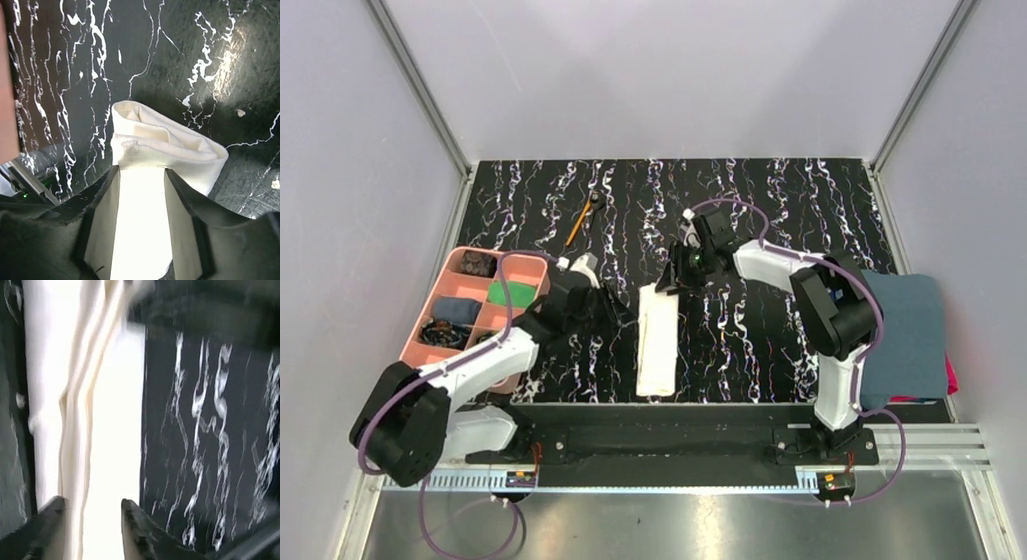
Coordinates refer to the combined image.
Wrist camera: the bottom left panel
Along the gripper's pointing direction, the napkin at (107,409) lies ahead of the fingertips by 0.097 meters.
